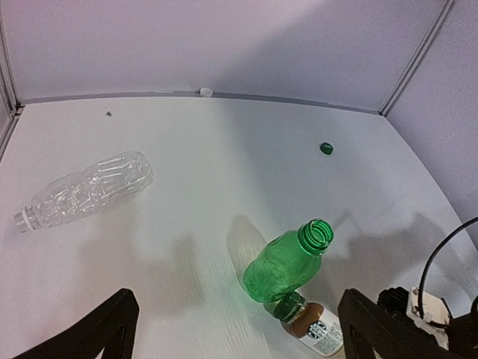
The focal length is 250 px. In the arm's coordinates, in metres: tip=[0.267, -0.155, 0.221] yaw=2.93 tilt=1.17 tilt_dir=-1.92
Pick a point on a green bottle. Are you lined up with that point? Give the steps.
Green bottle: pixel (289, 261)
Where the gripper would land if it went straight down: (179, 338)
Offset right in the image ≈ 0.083 m
Offset up in the image ≈ 0.067 m
Image right, in the arm's axes = (cos(yaw), sin(yaw)) = (cos(2.93), sin(2.93)) = (-0.978, 0.210)
Image up, in the arm's axes = (-sin(yaw), cos(yaw)) = (-0.210, -0.978)
Move = offset right × image right + offset up × image up = 0.083 × (-0.978, 0.210) + 0.067 × (-0.210, -0.978) = (-0.095, -0.048) m
Target = tip + move = (0.267, -0.155) + (-0.095, -0.048) = (0.172, -0.203) m
Distance to move = √((-0.095)² + (-0.048)²) = 0.106 m
Lined up (within 0.02 m)? 0.106 ≥ 0.02, so no
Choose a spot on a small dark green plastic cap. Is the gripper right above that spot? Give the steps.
Small dark green plastic cap: pixel (293, 302)
Where the gripper would land if it went straight down: (179, 338)
Offset right in the image ≈ 0.125 m
Offset up in the image ≈ 0.045 m
Image right, in the arm's axes = (cos(yaw), sin(yaw)) = (cos(2.93), sin(2.93)) = (-0.978, 0.210)
Image up, in the arm's axes = (-sin(yaw), cos(yaw)) = (-0.210, -0.978)
Move = offset right × image right + offset up × image up = 0.125 × (-0.978, 0.210) + 0.045 × (-0.210, -0.978) = (-0.132, -0.018) m
Target = tip + move = (0.267, -0.155) + (-0.132, -0.018) = (0.135, -0.173) m
Distance to move = √((-0.132)² + (-0.018)²) = 0.133 m
Lined up (within 0.02 m)? 0.133 ≥ 0.02, so no
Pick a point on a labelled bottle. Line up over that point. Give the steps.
Labelled bottle: pixel (77, 196)
Where the gripper would land if it went straight down: (179, 338)
Offset right in the image ≈ -0.170 m
Offset up in the image ≈ 0.160 m
Image right, in the arm's axes = (cos(yaw), sin(yaw)) = (cos(2.93), sin(2.93)) = (-0.978, 0.210)
Image up, in the arm's axes = (-sin(yaw), cos(yaw)) = (-0.210, -0.978)
Move = offset right × image right + offset up × image up = -0.170 × (-0.978, 0.210) + 0.160 × (-0.210, -0.978) = (0.133, -0.192) m
Target = tip + move = (0.267, -0.155) + (0.133, -0.192) = (0.400, -0.347) m
Distance to move = √(0.133² + (-0.192)²) = 0.234 m
Lined up already (within 0.02 m)? 0.234 ≥ 0.02, so no
